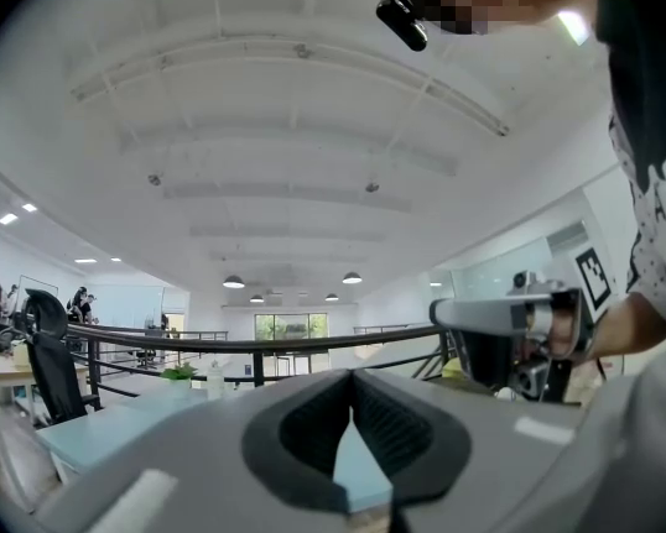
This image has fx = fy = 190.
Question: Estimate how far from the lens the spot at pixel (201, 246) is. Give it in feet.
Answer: 16.2

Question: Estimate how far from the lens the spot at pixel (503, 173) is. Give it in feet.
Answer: 9.0

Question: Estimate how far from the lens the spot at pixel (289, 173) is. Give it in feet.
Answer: 11.2

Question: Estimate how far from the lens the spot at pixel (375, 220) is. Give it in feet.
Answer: 15.7

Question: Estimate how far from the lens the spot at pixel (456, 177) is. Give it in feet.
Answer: 10.6

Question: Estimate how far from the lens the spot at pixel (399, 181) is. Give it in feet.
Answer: 11.8

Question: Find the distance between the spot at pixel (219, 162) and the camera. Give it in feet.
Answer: 9.6

